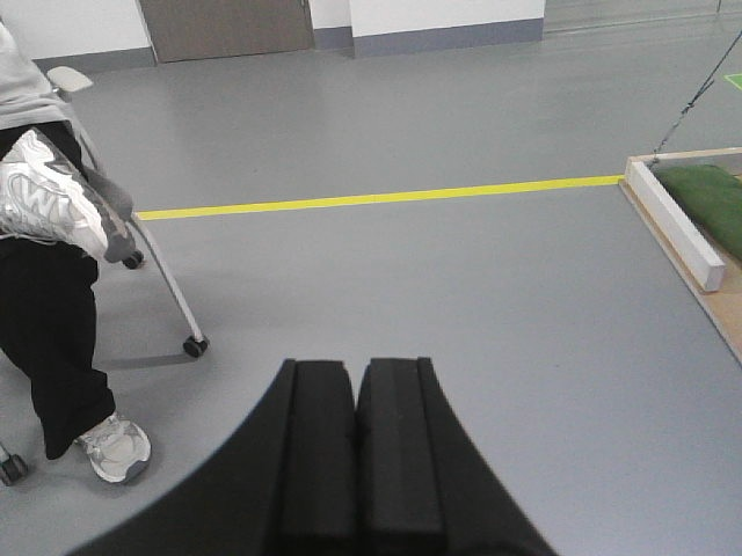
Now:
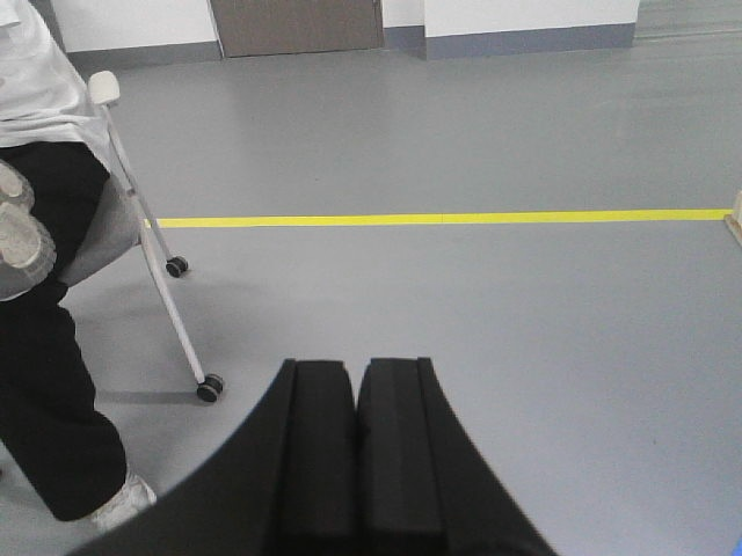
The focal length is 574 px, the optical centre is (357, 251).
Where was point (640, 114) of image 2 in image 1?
[549, 98]
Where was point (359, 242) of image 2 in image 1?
[301, 225]
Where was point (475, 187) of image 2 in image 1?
[405, 170]
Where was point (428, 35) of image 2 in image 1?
[355, 35]
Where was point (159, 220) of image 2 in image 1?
hidden
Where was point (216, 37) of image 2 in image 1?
[149, 43]
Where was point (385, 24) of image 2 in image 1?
[314, 26]
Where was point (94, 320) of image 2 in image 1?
hidden
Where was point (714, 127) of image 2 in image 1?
[612, 107]
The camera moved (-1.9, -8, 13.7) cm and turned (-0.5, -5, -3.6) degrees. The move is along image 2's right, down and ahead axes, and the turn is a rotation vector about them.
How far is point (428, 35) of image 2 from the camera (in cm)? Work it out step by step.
In image 1: (355, 35)
Lens distortion: small
Corrected for the turn = (355, 35) rotated by (0.5, 5, 3.6) degrees = (419, 30)
Disparity in x = 419 - 428 = -9 px, too small to triangulate
Depth by eye ≈ 279.1 cm
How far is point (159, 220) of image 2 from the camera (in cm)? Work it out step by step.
In image 1: hidden, so can't triangulate
Depth by eye ≈ 192.7 cm
